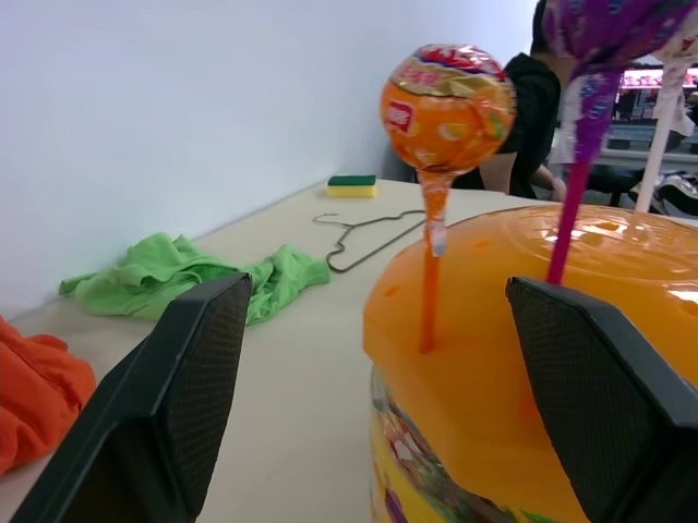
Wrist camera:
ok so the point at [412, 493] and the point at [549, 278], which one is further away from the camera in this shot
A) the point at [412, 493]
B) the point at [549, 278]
A
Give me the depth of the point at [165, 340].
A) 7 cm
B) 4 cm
A
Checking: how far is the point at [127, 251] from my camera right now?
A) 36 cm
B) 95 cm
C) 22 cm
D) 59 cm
D
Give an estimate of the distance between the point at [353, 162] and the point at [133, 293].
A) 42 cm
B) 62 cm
B
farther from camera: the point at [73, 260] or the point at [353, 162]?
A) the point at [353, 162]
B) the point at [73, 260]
A
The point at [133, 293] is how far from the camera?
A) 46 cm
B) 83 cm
A
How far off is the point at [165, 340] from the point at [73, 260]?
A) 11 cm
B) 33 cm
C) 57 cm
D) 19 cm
C
